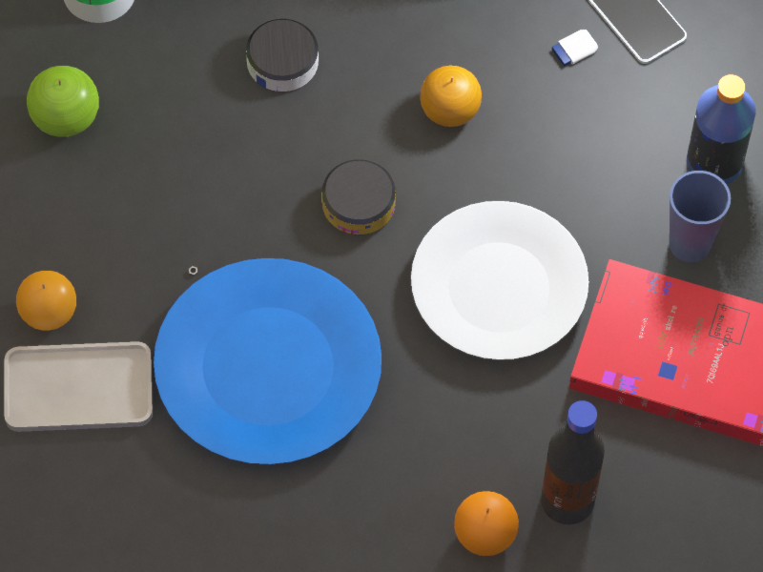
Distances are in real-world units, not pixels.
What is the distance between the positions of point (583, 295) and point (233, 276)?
400 mm

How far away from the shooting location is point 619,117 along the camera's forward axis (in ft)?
11.875

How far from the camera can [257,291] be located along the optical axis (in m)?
3.499

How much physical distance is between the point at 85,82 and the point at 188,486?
50.1 cm

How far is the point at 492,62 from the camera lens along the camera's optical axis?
365.1 centimetres

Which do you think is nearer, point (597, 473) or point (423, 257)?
point (597, 473)

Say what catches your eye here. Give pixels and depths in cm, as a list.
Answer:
- tray (78, 386): 345.0 cm

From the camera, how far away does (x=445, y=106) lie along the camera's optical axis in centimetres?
355.9

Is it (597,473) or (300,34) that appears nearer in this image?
(597,473)

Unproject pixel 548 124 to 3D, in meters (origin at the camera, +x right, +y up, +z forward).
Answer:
(0.197, 0.191, 3.614)

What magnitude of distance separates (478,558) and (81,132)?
0.705m

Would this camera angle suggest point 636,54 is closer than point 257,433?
No

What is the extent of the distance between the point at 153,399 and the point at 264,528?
0.201 m

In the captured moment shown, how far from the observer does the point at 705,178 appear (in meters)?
3.465

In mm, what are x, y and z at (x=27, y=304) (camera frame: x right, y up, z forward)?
(-398, -21, 3439)

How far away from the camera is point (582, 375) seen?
3.433 metres

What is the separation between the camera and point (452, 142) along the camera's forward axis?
3601 millimetres

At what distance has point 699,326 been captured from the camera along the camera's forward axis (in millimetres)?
3462
